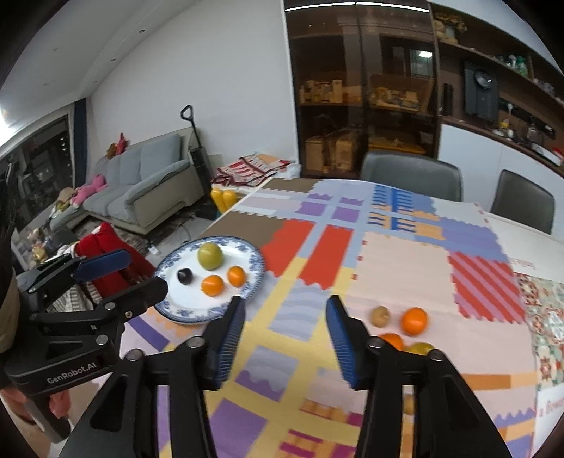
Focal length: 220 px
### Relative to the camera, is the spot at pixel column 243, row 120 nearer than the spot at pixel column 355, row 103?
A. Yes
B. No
B

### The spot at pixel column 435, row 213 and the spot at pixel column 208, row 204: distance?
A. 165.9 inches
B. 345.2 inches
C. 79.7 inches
C

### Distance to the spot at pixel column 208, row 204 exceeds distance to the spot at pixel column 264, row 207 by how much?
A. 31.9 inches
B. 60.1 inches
B

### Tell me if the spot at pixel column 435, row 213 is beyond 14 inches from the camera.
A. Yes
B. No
A

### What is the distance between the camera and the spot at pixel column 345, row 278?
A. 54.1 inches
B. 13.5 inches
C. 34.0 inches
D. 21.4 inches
B

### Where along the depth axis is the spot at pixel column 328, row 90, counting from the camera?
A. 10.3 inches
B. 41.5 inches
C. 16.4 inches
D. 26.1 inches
B

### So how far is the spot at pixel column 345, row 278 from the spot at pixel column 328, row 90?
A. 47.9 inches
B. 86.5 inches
A

